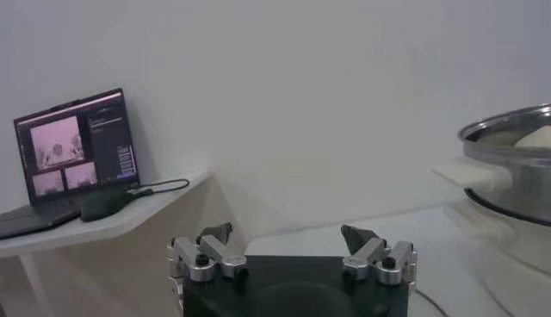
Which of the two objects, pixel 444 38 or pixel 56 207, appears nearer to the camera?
pixel 444 38

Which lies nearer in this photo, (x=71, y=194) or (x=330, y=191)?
(x=330, y=191)

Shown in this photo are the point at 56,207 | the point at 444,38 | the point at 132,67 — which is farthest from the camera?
the point at 132,67

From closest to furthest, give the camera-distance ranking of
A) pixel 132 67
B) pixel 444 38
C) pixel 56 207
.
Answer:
pixel 444 38
pixel 56 207
pixel 132 67

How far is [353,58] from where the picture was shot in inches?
25.04

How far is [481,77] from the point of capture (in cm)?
59.9

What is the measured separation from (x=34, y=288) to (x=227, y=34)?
1.011m

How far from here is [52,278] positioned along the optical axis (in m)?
0.905

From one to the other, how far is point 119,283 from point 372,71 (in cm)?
93.6

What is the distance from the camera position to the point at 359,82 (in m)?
0.643

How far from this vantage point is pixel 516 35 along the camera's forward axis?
574 mm

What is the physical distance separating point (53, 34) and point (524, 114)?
1.052 m

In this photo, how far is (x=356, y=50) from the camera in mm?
632

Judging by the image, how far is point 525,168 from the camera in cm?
26.4

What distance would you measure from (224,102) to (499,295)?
2.050 feet

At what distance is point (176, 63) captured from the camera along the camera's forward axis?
2.321 ft

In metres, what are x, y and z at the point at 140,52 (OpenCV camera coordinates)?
(-0.348, -0.275, 0.719)

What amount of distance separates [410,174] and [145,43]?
724 millimetres

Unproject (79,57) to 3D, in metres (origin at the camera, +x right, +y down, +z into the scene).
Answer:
(-0.528, -0.274, 0.750)

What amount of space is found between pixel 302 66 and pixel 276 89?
0.259ft

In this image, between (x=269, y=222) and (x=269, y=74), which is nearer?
(x=269, y=74)

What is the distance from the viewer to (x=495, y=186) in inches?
11.14

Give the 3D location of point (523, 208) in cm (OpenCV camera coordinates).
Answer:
(24.4, 4.8, 27.7)
